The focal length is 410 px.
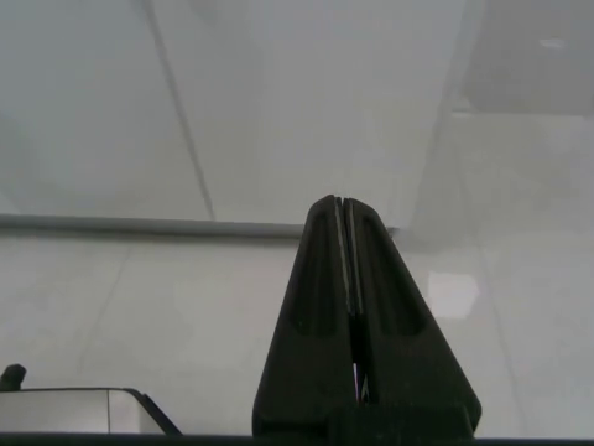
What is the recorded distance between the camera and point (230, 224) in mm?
902

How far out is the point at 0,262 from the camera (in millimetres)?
895

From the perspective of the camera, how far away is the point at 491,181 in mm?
976

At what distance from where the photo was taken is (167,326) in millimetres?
776

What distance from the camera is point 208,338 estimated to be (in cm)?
75.6

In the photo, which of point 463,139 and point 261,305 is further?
point 463,139

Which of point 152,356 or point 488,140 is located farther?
point 488,140

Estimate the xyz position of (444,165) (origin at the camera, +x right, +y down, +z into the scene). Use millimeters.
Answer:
(385, -149, 1024)

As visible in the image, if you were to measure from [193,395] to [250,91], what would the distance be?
1.680 feet

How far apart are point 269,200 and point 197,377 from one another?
0.346 m

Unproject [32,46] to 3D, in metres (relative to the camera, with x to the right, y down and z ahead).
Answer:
(-0.371, -0.248, 0.570)

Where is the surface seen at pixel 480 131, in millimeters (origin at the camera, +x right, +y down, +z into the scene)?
(517, -255, 1101)

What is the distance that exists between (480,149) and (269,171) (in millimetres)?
646

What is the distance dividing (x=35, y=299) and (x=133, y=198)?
0.960ft

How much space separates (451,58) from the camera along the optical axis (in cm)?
52.2

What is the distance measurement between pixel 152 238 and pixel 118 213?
4.08 inches

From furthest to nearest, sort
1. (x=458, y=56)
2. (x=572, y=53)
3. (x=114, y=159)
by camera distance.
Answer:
(x=572, y=53), (x=114, y=159), (x=458, y=56)

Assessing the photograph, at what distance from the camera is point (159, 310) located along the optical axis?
800 mm

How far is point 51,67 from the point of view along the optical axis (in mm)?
592

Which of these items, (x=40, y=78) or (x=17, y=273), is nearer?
(x=40, y=78)

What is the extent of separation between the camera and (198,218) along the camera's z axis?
83.9 cm

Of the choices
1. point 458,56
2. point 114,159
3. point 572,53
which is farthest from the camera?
point 572,53

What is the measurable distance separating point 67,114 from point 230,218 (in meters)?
0.340
